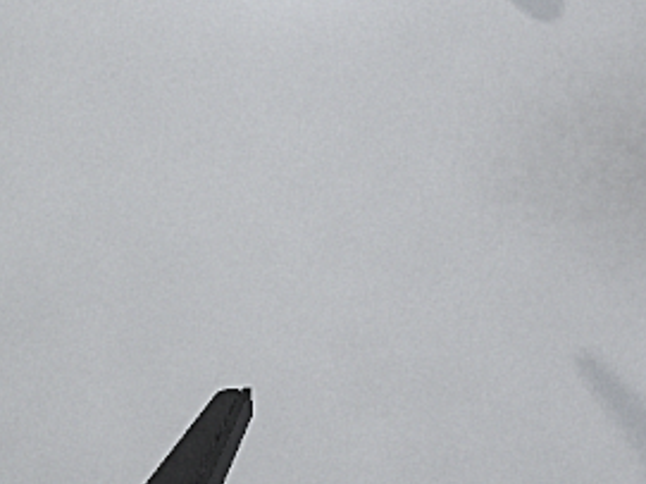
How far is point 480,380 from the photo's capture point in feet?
1.100

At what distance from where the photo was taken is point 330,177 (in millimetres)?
318

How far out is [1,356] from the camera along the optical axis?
0.365 metres

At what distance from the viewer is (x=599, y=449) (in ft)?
1.105

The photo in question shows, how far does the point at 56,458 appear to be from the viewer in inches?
14.85
